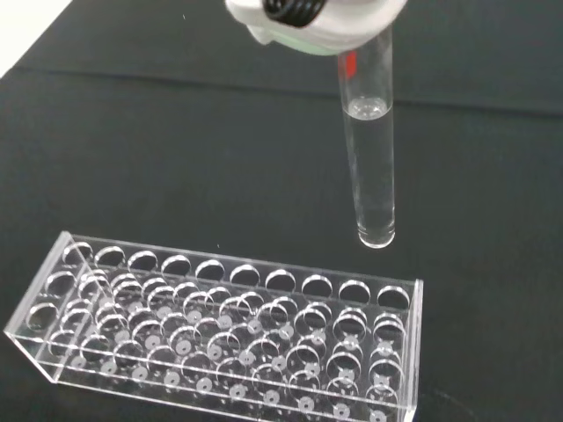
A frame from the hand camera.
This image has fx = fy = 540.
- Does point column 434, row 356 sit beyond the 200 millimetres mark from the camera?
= Yes.
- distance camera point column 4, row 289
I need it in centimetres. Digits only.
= 44.6
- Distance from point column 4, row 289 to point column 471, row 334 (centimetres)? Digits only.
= 37.2
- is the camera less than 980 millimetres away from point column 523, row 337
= Yes.
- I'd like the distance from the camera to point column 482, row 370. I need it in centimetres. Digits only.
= 38.6
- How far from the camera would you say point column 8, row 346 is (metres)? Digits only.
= 0.418
